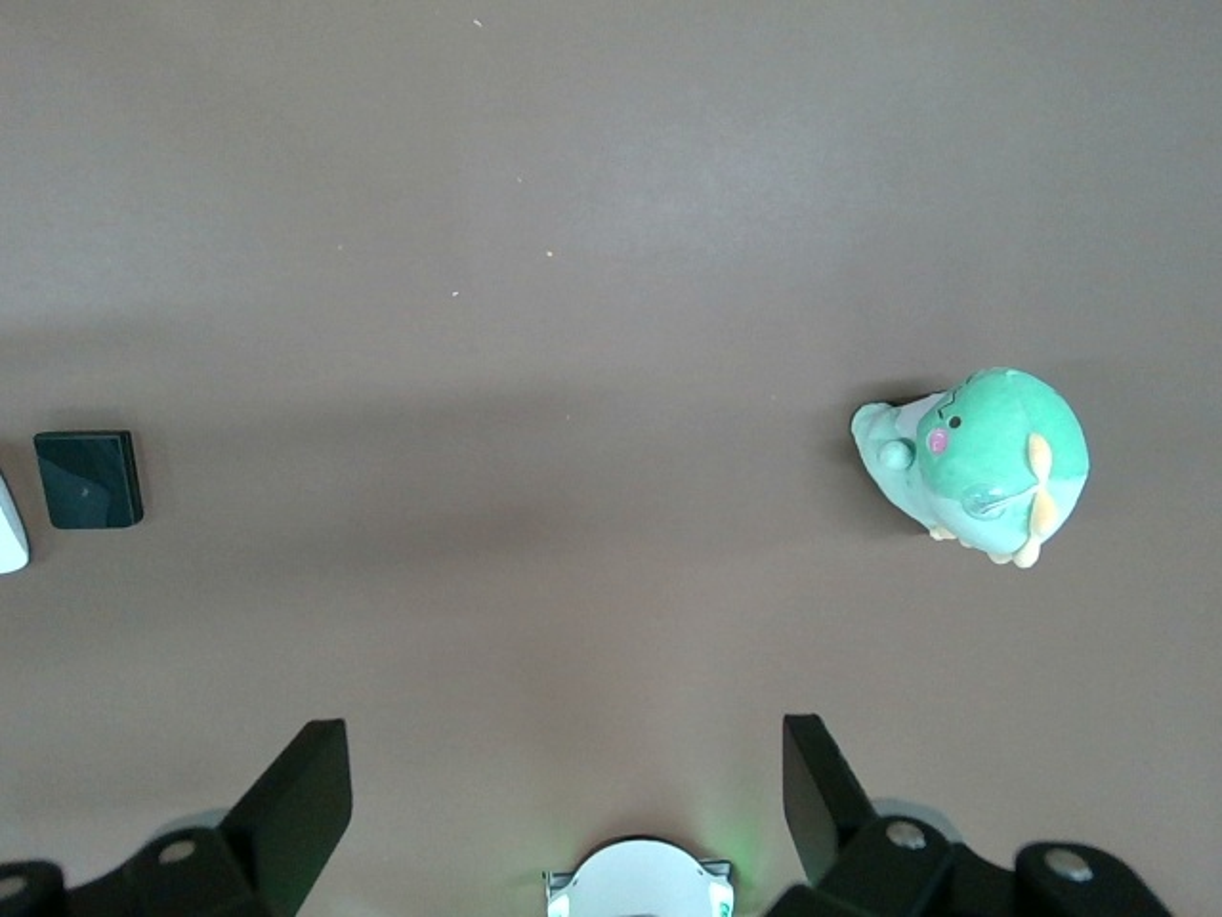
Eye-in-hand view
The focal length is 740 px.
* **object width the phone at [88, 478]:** 7.8 centimetres.
